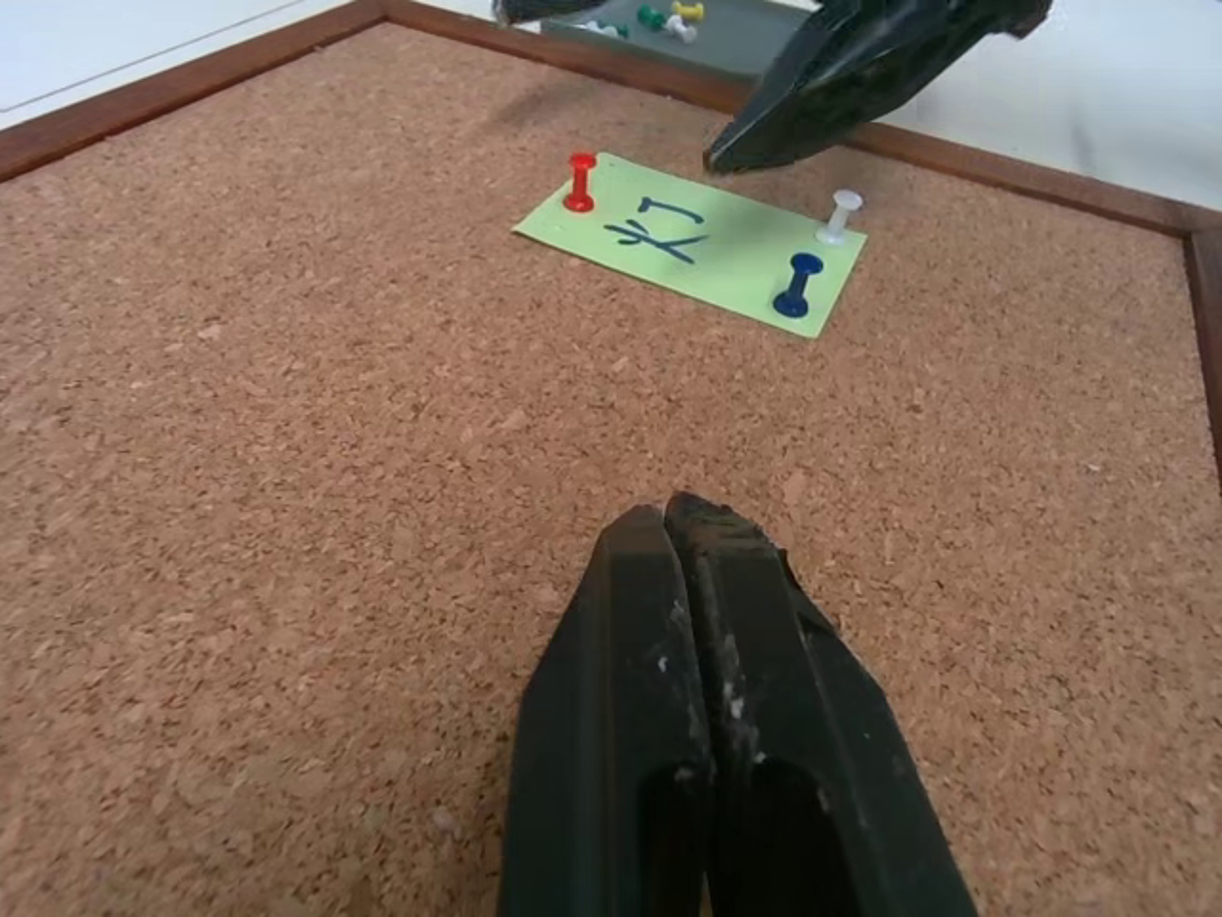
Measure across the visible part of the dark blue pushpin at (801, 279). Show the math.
Real span ~ 1.4 cm
Opposite edges: (785, 317), (812, 255)
Span in the image = sqrt((812 - 785)**2 + (317 - 255)**2) = 68 px
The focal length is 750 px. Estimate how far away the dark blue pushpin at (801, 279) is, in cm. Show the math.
Distance = focal length * real span / span in the image = 750 * 1.4 / 68 = 15.4 cm
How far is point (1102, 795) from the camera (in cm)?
9.3
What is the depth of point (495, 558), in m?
0.110
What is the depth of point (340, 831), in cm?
8.3
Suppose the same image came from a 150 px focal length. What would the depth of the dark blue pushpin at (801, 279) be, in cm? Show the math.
Distance = focal length * real span / span in the image = 150 * 1.4 / 68 = 3.1 cm
